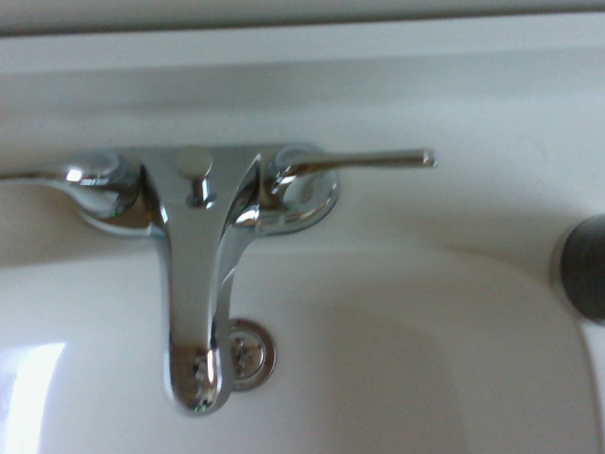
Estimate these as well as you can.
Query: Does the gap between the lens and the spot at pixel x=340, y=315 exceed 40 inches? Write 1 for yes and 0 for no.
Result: 0
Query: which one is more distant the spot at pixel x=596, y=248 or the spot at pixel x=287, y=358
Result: The spot at pixel x=287, y=358.
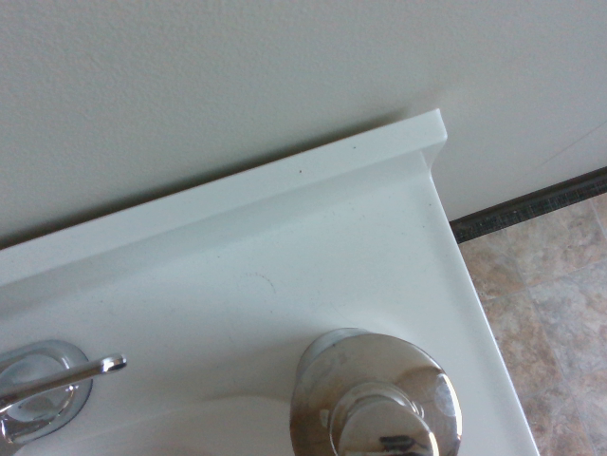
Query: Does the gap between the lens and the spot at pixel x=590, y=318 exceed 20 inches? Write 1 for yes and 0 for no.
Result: 1
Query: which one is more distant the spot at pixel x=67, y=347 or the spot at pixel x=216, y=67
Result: The spot at pixel x=67, y=347.
